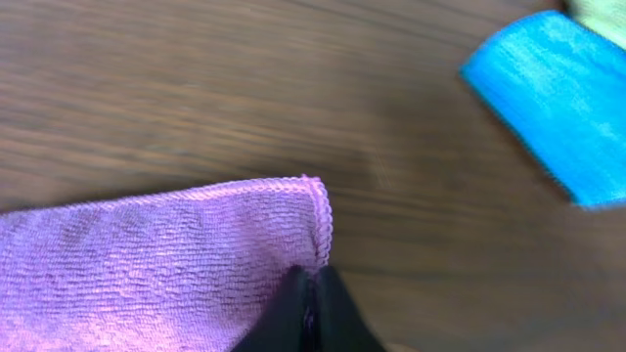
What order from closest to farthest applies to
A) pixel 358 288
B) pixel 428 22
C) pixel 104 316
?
pixel 104 316, pixel 358 288, pixel 428 22

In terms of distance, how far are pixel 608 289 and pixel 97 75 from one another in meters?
0.293

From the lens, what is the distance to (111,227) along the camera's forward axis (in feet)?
0.449

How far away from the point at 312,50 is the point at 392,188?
0.091 metres

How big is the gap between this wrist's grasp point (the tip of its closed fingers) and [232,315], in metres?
0.049

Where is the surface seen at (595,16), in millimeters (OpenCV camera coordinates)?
(166, -92, 184)

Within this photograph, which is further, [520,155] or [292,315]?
[520,155]

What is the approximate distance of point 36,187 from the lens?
5.75 inches

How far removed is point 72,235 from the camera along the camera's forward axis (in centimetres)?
13.4

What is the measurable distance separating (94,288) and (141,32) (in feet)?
0.436

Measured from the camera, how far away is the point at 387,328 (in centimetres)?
14.9

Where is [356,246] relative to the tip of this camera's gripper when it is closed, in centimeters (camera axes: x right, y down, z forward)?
(2.3, 0.1, 6.3)

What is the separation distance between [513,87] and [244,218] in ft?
0.550

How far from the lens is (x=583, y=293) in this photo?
166mm

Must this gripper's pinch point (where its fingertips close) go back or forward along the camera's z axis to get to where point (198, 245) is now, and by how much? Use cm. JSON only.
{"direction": "forward", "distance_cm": 4.0}

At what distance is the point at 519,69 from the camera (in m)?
0.184

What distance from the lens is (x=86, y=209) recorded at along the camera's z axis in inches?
5.52

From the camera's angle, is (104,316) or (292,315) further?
(104,316)

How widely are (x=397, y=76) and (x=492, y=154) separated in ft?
0.231

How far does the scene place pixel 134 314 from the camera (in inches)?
4.89

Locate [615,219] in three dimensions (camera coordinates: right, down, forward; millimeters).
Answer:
(175, 26, 180)

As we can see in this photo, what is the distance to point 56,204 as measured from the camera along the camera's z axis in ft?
0.476

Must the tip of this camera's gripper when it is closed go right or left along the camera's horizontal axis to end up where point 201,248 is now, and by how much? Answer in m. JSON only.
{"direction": "left", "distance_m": 0.046}

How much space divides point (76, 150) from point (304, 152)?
111 millimetres

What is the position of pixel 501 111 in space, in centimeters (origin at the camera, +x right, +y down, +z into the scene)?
(11.1, -3.6, 18.2)

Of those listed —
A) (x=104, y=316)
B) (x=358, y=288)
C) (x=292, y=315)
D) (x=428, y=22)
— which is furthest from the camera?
(x=428, y=22)

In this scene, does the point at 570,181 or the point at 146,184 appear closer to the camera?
the point at 146,184
